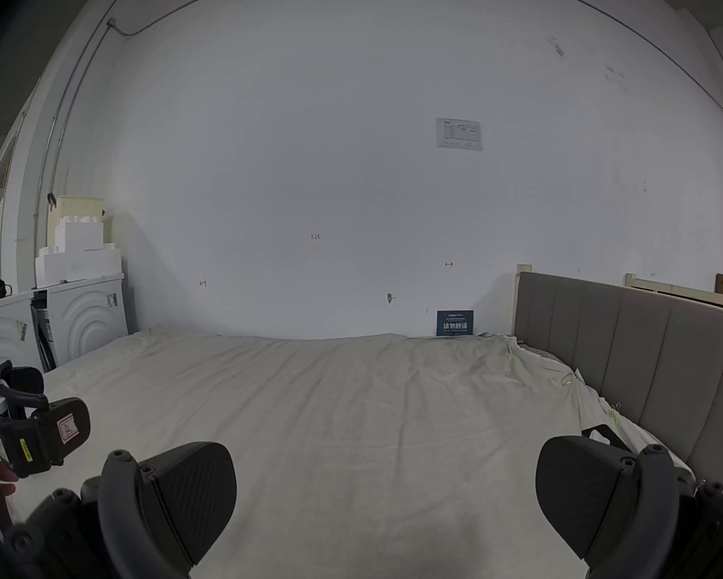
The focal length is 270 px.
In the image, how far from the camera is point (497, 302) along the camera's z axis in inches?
46.06

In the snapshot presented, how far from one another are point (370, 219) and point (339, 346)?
569 millimetres

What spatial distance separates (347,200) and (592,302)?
1.026 meters

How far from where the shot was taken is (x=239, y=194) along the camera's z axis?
1234mm

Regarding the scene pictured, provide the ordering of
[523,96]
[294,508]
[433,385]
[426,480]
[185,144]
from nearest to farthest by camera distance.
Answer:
[294,508] < [426,480] < [433,385] < [523,96] < [185,144]

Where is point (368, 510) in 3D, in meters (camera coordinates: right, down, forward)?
(0.001, 0.325, 0.314)

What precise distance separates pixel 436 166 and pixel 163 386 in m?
1.344

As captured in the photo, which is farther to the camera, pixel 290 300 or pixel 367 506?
pixel 290 300

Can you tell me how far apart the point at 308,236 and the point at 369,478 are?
1.041 meters

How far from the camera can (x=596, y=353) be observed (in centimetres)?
50.9

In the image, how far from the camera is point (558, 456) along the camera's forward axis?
62 mm

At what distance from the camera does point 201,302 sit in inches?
51.82

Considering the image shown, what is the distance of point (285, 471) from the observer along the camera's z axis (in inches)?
15.69

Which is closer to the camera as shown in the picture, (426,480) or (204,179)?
(426,480)

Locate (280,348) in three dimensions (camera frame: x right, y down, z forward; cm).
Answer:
(-32.6, 23.2, 104.4)

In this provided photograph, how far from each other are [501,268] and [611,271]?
2.396 ft

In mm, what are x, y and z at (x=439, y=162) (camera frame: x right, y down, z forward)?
(342, -585, 1127)

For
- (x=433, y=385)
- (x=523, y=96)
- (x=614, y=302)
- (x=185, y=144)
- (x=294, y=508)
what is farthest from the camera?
(x=185, y=144)

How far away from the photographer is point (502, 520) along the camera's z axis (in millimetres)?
254

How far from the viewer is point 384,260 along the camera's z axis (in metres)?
1.204

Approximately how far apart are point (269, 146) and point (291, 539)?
56.72 inches

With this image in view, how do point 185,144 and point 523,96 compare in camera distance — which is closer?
point 523,96

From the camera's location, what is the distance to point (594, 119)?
97.4 cm
